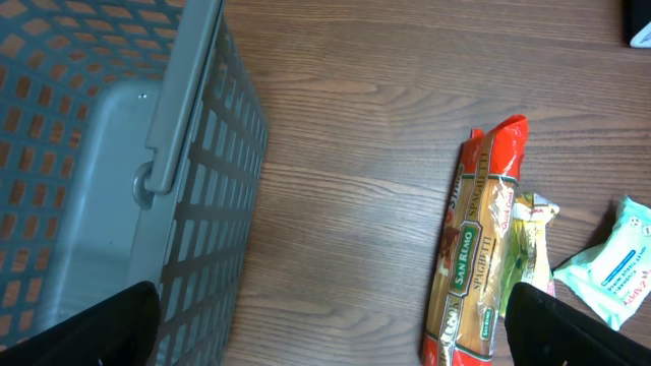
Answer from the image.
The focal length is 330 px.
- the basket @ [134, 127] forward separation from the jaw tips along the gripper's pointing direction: 14 in.
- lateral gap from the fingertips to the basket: Left: 10 in.
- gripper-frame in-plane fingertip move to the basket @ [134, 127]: Left: 10 in, then down: 2 in.
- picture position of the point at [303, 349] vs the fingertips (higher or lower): Lower.
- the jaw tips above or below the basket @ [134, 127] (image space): Below.
